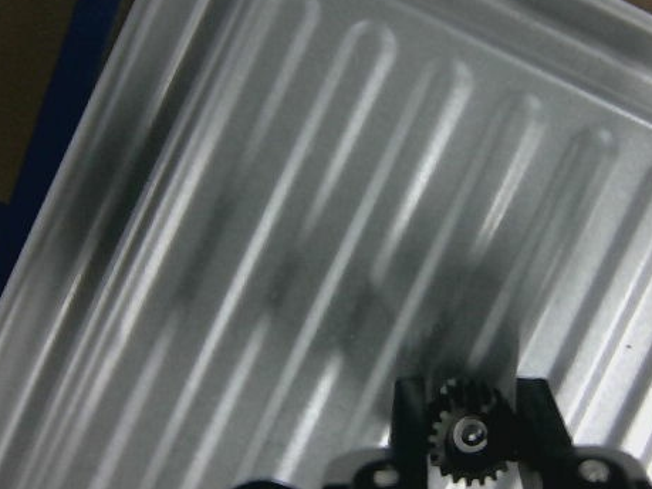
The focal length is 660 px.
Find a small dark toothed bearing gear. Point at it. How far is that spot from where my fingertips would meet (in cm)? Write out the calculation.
Where the fingertips would meet: at (470, 421), depth ≈ 16.0 cm
Small dark toothed bearing gear: at (470, 438), depth ≈ 14.2 cm
Forward = object depth - fingertip depth = 14.2 - 16.0 = -1.8 cm
Right of the fingertips ≈ -0.1 cm
Down from the fingertips ≈ -0.3 cm
Straight-line distance = sqrt(forward^2 + right^2 + down^2) = sqrt((-1.8)^2 + (-0.1)^2 + (-0.3)^2) = 1.8 cm
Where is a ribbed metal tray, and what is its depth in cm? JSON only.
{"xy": [377, 151], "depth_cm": 15.9}
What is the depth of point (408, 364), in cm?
16.1
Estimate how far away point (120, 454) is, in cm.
16.0
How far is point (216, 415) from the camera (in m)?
0.160
